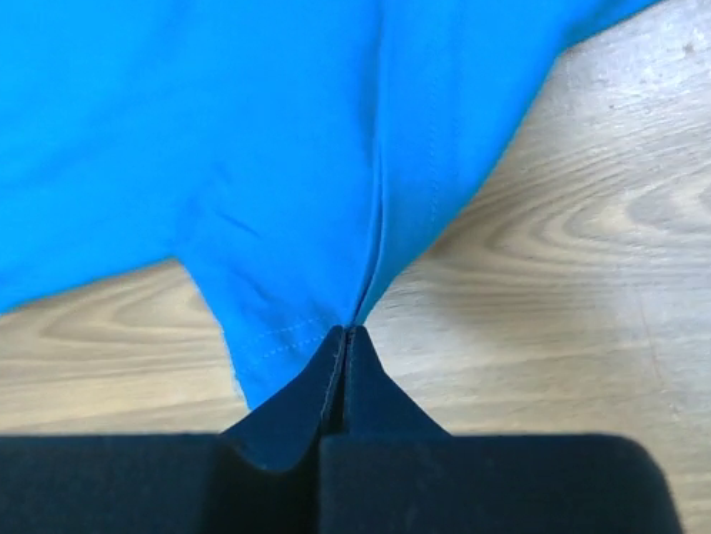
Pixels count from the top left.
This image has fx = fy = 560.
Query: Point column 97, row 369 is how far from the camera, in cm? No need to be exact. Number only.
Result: 27
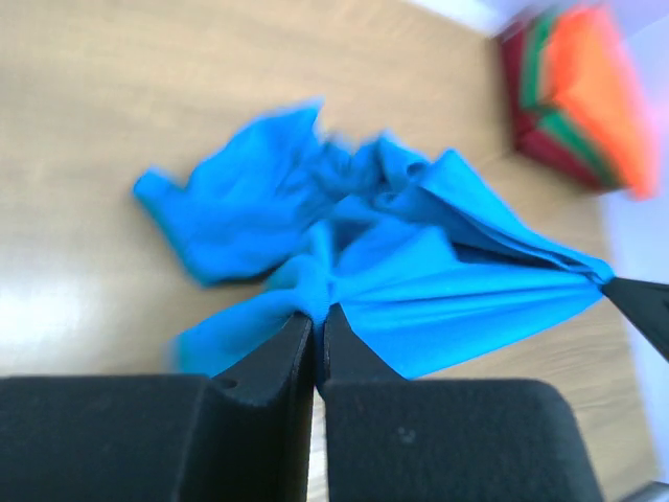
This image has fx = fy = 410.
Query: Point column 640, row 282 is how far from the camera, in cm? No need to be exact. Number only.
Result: 27
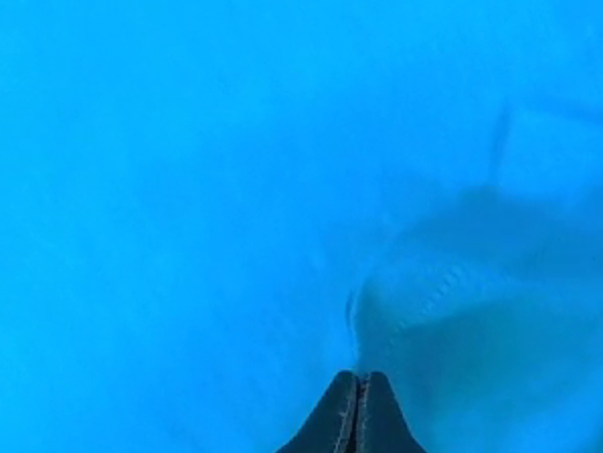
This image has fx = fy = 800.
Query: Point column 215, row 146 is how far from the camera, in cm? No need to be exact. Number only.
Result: 20
